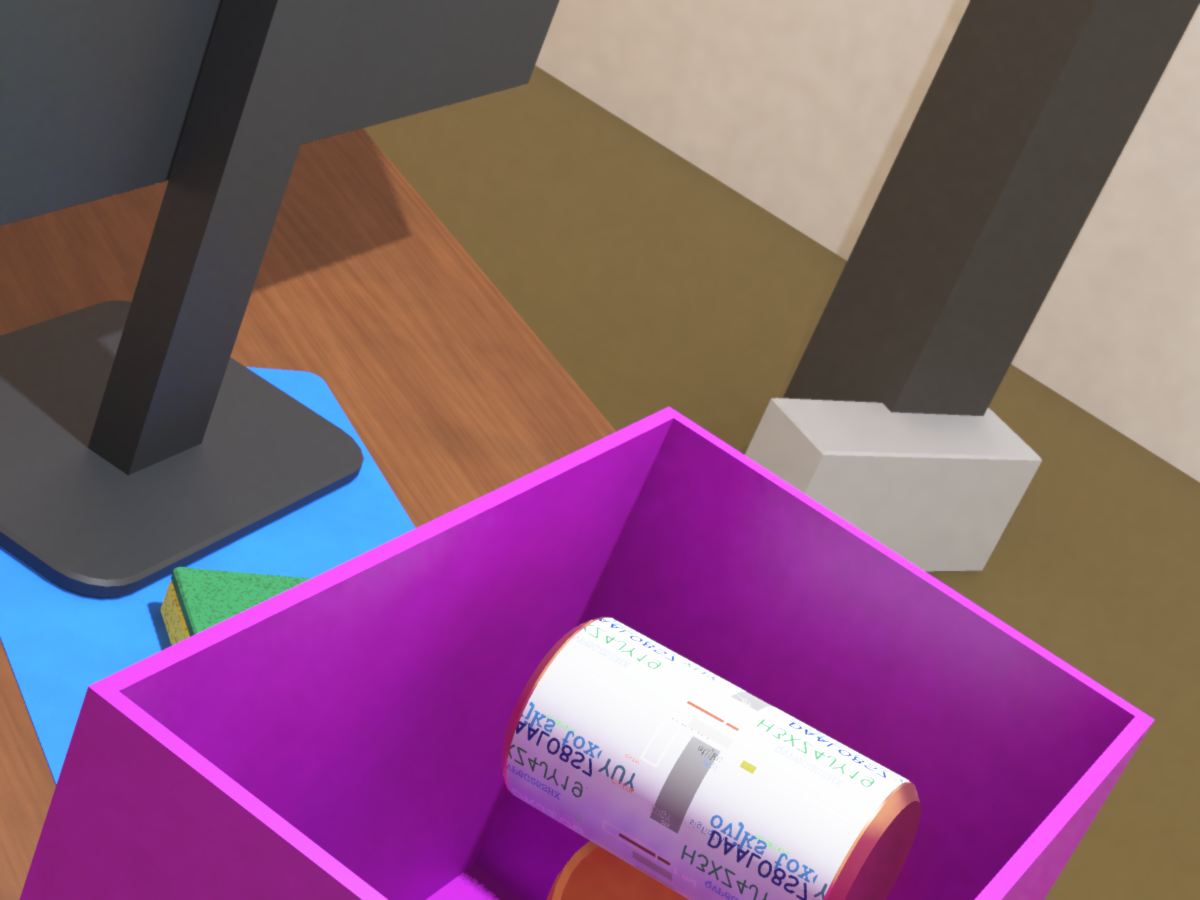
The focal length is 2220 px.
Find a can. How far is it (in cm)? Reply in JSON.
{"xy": [701, 777], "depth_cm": 67.8}
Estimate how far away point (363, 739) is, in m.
0.71
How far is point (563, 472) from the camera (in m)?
0.73
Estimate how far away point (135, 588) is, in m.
0.96
